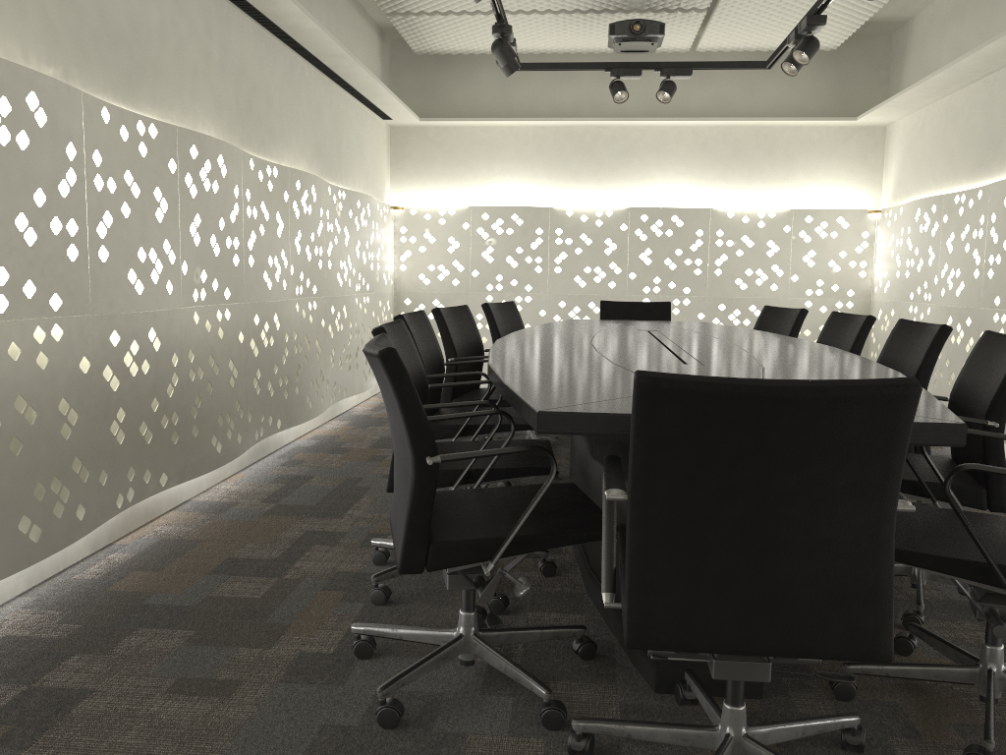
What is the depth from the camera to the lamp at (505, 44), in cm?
415.5
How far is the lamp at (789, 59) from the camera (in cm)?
420.1
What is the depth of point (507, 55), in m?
4.313
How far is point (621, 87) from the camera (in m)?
4.890
